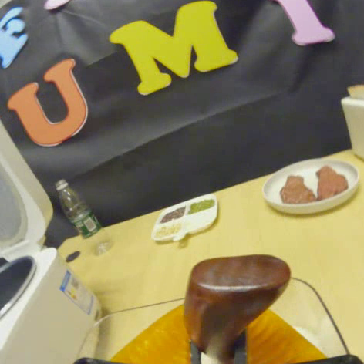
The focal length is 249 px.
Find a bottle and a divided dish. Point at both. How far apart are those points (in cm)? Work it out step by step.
Bottle: pixel (77, 210), depth ≈ 53.5 cm
Divided dish: pixel (184, 217), depth ≈ 58.4 cm
Gap in the image plane ≈ 25.9 cm
Depth gap = 58.4 − 53.5 = 4.9 cm
Distance = √(gap in the image plane² + depth gap²) = √(25.9² + 4.9²) = 26.4 cm
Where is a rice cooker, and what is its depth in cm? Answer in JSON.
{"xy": [25, 322], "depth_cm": 17.7}
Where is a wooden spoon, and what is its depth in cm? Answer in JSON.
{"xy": [234, 294], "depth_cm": 6.6}
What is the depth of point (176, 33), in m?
0.611
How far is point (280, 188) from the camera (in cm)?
54.0
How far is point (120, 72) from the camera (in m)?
0.665
